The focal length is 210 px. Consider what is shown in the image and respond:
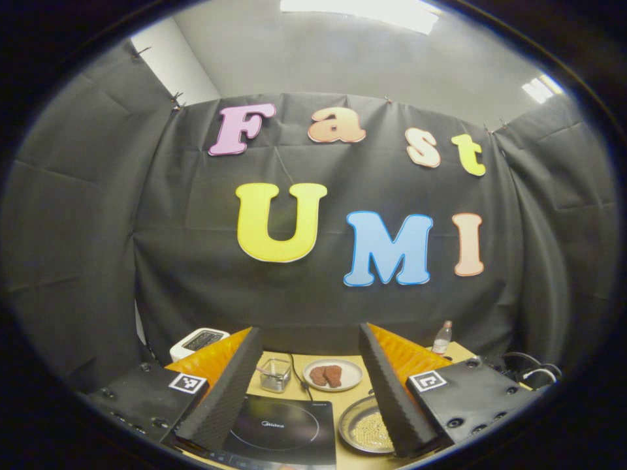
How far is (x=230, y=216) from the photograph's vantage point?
0.764 meters

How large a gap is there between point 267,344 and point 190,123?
128.3 cm

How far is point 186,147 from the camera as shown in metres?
0.777

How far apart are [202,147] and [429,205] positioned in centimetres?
106.9

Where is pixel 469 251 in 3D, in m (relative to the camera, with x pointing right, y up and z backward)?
(0.712, -0.083, -0.740)

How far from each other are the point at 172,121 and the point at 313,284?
1181mm

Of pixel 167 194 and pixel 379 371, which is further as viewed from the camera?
pixel 167 194

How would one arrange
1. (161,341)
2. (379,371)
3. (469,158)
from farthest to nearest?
(469,158) → (161,341) → (379,371)

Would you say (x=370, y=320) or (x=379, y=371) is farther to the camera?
(x=370, y=320)

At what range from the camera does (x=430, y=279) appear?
741mm

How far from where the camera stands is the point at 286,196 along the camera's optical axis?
2.620ft

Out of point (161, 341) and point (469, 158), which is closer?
point (161, 341)

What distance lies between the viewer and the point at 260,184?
2.584ft

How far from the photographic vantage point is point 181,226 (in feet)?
2.419

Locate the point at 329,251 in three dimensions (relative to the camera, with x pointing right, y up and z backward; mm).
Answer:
(60, -70, -767)

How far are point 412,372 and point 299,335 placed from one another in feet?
2.550

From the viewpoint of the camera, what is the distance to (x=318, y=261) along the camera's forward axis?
76.3 cm

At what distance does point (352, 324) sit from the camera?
740 mm

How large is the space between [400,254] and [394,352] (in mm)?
722

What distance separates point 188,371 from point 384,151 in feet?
3.245

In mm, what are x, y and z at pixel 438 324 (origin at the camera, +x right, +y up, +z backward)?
(566, -450, -723)

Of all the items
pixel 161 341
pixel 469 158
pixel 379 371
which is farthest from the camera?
pixel 469 158

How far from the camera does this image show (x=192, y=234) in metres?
0.741
